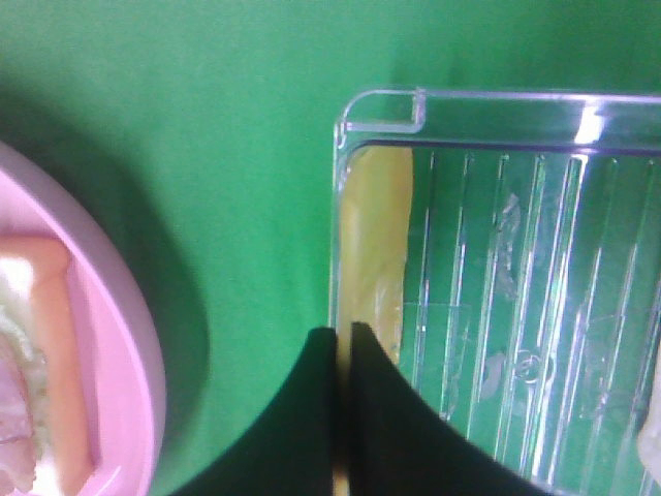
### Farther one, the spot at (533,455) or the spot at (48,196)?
the spot at (533,455)

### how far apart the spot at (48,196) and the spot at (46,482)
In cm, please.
roughly 11.9 centimeters

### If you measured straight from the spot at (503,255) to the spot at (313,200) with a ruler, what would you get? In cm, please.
roughly 7.0 centimeters

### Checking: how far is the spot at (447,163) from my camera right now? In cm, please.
roughly 17.6 centimeters

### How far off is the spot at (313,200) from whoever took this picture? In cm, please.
roughly 18.7 centimeters

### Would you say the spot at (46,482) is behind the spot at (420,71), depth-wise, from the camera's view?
yes

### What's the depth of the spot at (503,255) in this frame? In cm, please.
roughly 18.4 centimeters

